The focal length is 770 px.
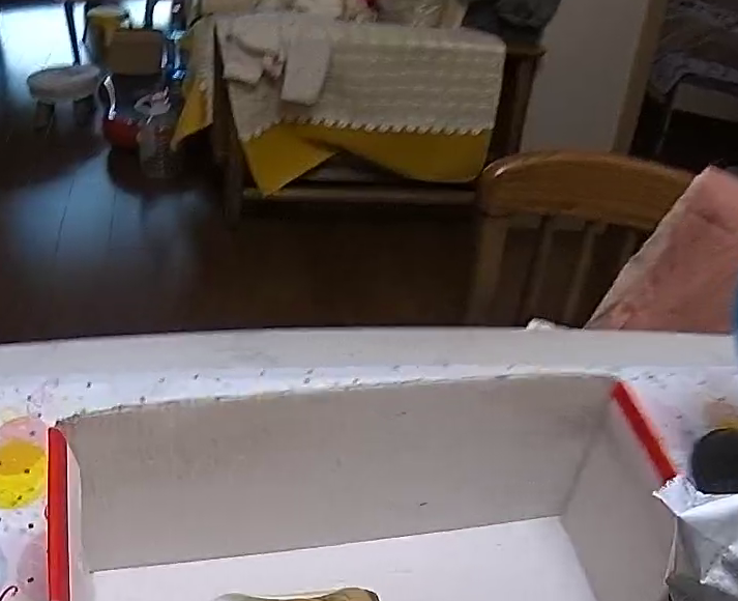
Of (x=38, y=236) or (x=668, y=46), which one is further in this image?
(x=668, y=46)

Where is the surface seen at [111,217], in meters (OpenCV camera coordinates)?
(-0.728, -0.255, 2.139)

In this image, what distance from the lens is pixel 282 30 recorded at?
1.788 metres

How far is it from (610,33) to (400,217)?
818mm

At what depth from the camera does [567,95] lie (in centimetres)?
211.5

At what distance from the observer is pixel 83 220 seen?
6.959 feet

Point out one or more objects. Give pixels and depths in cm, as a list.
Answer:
- wooden chair (569, 222): 89.9 cm

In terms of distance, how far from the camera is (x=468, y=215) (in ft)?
7.416

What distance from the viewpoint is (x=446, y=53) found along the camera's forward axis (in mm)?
1857

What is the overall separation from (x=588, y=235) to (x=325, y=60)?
1086 millimetres

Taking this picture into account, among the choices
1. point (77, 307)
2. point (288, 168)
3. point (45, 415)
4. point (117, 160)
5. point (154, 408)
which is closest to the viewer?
point (154, 408)

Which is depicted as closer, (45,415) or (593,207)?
(45,415)

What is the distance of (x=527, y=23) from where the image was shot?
1934 mm

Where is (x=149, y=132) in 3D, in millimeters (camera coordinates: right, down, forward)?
(-646, -526, 2258)

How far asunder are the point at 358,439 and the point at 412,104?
166.1 centimetres

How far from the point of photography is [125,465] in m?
0.335

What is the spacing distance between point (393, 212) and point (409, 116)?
371 millimetres

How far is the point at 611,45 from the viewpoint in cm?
204.5
